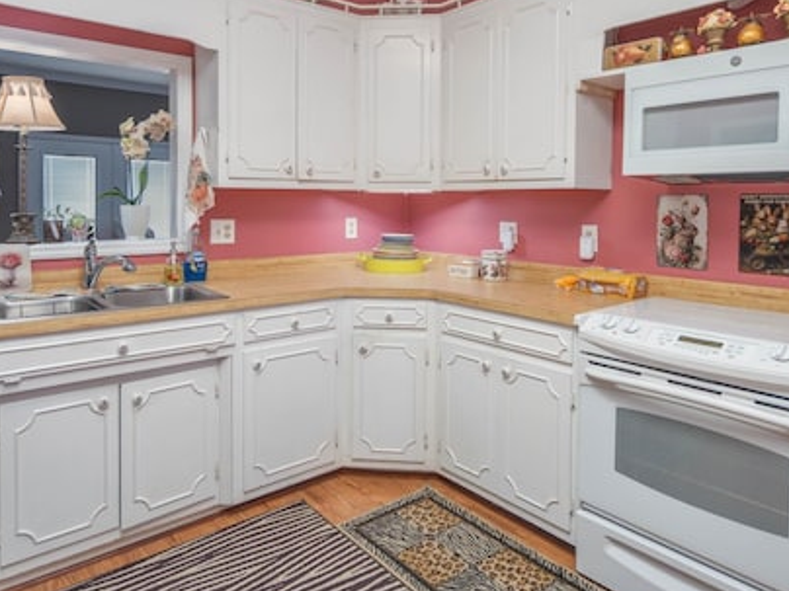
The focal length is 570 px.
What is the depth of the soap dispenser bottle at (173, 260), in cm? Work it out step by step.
Opposite edges: (172, 241), (172, 285)
Physical size ≈ 20.9 cm
Size in pixels = 285 - 241 = 44 px
Distance from the camera = focal length * physical size / size in pixels = 570 * 20.9 / 44 = 270.8 cm
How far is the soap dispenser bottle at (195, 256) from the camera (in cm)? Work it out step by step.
Opposite edges: (196, 223), (196, 283)
Physical size ≈ 28.5 cm
Size in pixels = 283 - 223 = 60 px
Distance from the camera = focal length * physical size / size in pixels = 570 * 28.5 / 60 = 270.8 cm
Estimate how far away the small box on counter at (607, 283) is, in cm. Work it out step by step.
Opposite edges: (555, 279), (647, 291)
Physical size ≈ 40.1 cm
Size in pixels = sqrt((647 - 555)^2 + (291 - 279)^2) = 93 px
Distance from the camera = focal length * physical size / size in pixels = 570 * 40.1 / 93 = 245.8 cm
